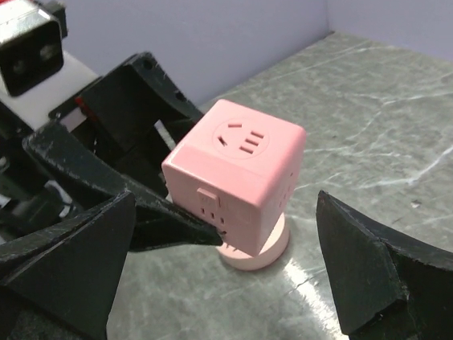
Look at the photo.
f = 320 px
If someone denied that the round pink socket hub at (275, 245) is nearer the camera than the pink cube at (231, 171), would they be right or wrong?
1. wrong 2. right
2. right
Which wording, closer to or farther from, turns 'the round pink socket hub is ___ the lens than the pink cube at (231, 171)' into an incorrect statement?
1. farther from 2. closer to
2. closer to
